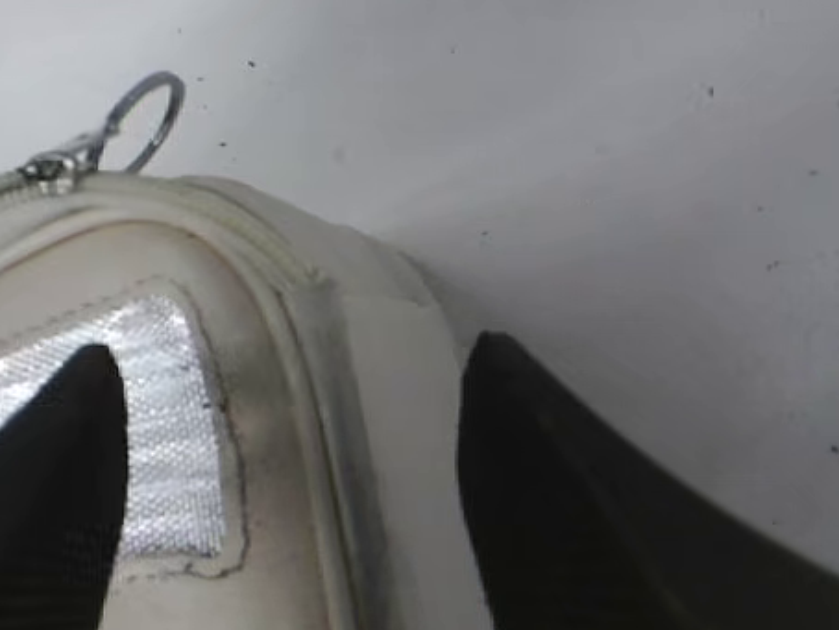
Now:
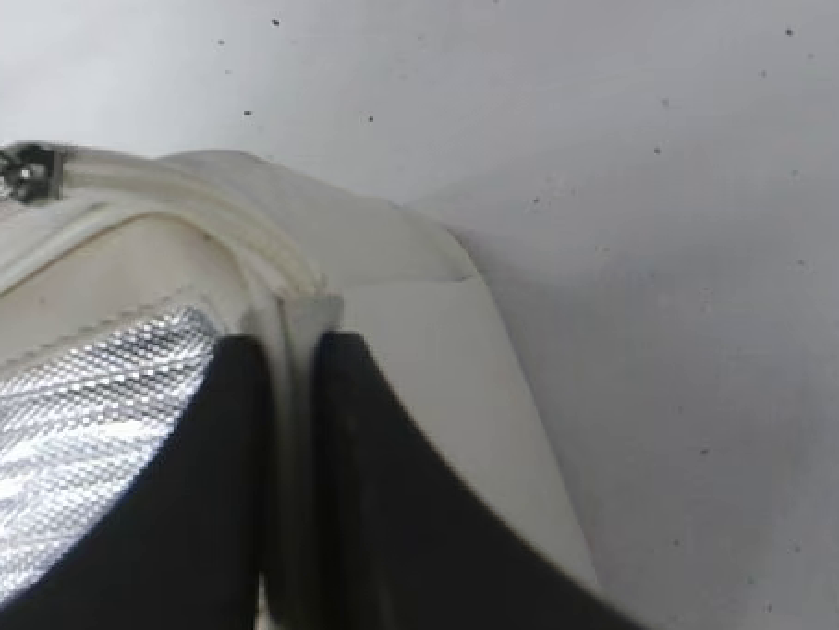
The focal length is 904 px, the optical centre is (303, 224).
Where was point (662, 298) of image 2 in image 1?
[595, 325]
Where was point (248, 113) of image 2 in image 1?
[223, 145]
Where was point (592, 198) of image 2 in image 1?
[534, 233]
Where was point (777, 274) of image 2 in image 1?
[696, 305]
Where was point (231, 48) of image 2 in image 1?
[209, 84]
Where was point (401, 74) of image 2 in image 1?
[366, 114]
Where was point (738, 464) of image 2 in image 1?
hidden
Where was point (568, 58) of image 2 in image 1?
[516, 105]
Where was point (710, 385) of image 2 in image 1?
[636, 405]
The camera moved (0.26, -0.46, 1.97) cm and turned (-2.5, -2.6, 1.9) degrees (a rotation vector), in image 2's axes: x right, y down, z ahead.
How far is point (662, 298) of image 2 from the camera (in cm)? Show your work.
Same point in image 1: (595, 325)
Lens distortion: small
Corrected for the turn = (595, 325) rotated by (2.5, 2.6, -1.9) degrees = (642, 276)
Parallax in y = 276 - 298 = -22 px
Pixels from centre = 276 - 224 = 52 px
Depth = (focal length * move down - pixels from centre * move ahead) / parallax = (904 * (-0.46) - 52 * 1.97) / (-22) = (-415.84 - 102.44) / (-22) = -518.28 / (-22) = 23.6 cm
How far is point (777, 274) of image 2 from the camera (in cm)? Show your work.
Same point in image 1: (696, 305)
Lens distortion: small
Corrected for the turn = (696, 305) rotated by (2.5, 2.6, -1.9) degrees = (747, 253)
Parallax in x = 747 - 777 = -30 px
Pixels from centre = 747 - 303 = 444 px
Depth = (focal length * move right - pixels from centre * move ahead) / parallax = (904 * 0.26 - 444 * 1.97) / (-30) = (235.04 - 874.68) / (-30) = -639.64 / (-30) = 21.3 cm
